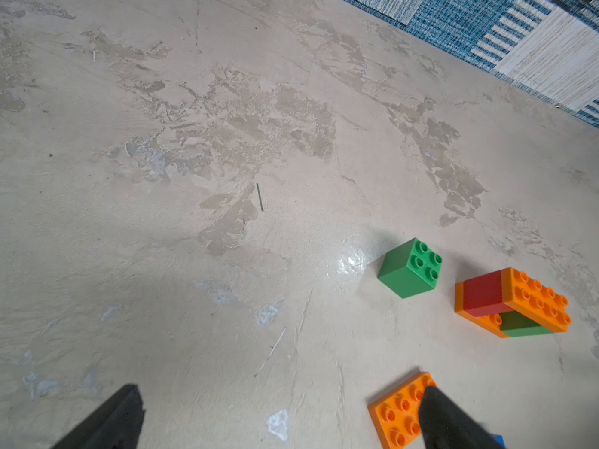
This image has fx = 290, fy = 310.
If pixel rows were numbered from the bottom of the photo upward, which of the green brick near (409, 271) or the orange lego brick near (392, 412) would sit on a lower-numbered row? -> the orange lego brick
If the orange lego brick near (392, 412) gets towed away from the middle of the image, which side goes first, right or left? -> right
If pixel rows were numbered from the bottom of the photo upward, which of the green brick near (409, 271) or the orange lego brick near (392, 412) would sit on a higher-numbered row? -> the green brick
